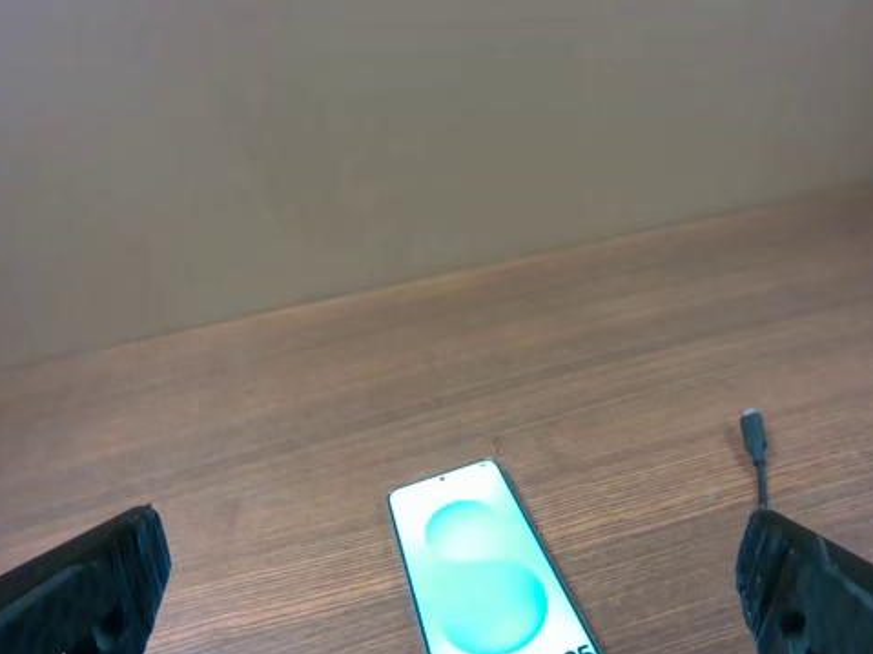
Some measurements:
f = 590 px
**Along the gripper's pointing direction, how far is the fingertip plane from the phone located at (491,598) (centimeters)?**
12.2

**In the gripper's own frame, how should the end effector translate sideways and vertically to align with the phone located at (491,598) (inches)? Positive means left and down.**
[-0.6, 6.4]

